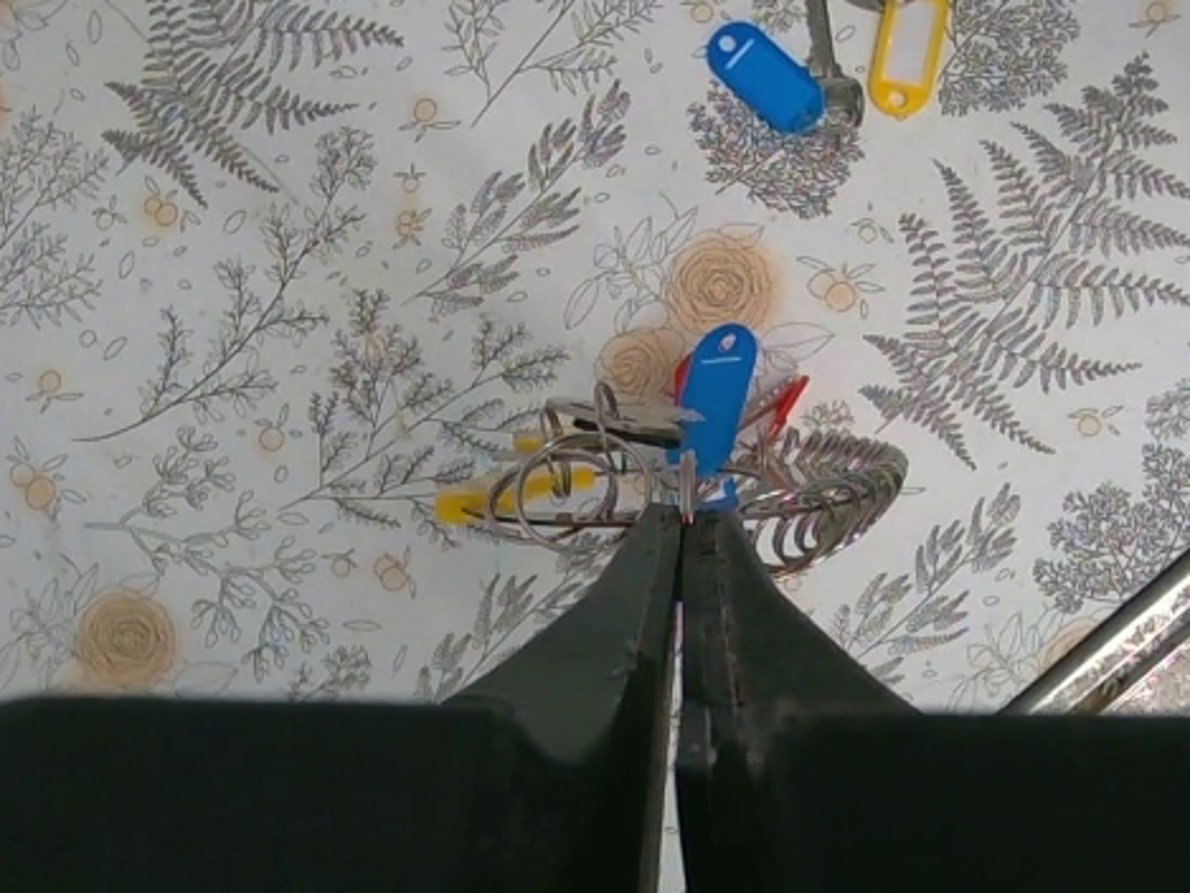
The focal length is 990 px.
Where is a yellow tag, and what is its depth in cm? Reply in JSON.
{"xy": [912, 34], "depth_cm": 34.9}
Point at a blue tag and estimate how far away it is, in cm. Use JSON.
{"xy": [749, 62], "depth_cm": 35.1}
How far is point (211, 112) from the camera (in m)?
0.36
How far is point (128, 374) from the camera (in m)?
0.37
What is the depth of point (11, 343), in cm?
37.0
